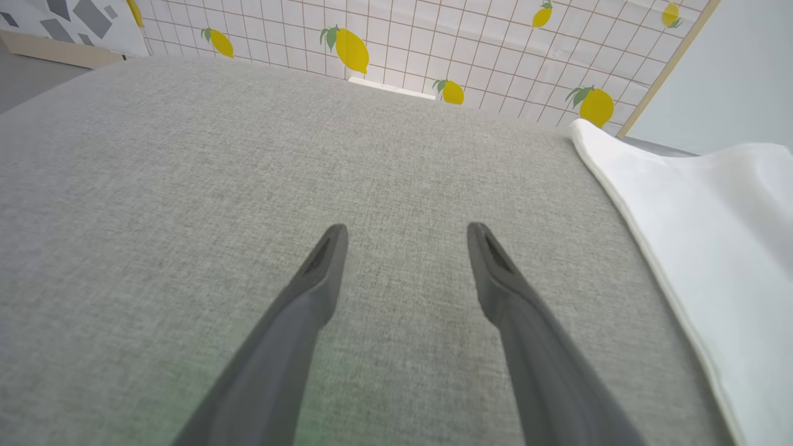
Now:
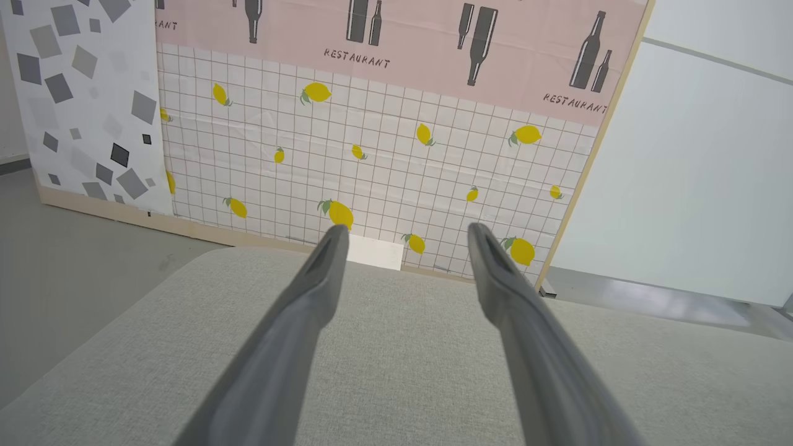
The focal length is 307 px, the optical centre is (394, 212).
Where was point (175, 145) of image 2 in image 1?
out of view
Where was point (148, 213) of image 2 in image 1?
[123, 56]
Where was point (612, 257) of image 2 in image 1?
[706, 129]
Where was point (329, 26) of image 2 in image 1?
out of view
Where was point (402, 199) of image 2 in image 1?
[436, 24]
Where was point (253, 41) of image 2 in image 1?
out of view
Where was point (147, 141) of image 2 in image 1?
out of view
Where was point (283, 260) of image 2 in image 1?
[226, 67]
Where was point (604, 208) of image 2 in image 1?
[721, 56]
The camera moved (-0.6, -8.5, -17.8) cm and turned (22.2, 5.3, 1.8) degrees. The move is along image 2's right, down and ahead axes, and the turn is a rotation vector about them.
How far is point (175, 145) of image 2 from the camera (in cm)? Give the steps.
In image 1: out of view, so can't triangulate
Depth: about 90.1 cm
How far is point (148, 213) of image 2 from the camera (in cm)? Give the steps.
In image 1: (123, 56)
Lens distortion: too large to triangulate
Depth: about 100.2 cm
